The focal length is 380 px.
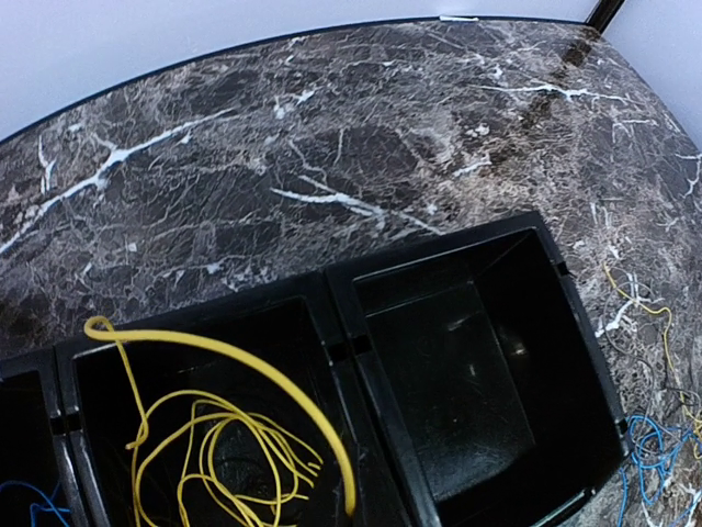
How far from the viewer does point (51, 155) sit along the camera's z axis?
245 millimetres

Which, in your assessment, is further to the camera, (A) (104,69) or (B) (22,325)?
(A) (104,69)

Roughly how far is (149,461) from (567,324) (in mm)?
233

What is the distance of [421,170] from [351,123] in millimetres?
68

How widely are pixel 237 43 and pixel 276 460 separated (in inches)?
14.76

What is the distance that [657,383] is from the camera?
0.235 meters

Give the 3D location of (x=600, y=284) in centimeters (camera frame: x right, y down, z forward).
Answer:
(21.5, 1.7, 26.2)

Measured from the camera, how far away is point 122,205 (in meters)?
0.236

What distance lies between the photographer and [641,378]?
0.235 m

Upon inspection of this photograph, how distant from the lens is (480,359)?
224mm

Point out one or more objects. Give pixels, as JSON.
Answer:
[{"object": "yellow cable", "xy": [219, 445]}]

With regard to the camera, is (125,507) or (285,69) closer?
(125,507)

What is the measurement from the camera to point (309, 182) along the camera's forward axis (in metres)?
0.261

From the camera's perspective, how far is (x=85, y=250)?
22.0 centimetres

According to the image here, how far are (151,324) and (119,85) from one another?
11.36 inches

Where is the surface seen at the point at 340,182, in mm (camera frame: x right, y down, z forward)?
(-1, -58, 264)

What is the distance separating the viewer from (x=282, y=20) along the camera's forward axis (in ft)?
1.093

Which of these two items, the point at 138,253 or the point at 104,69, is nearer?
the point at 138,253
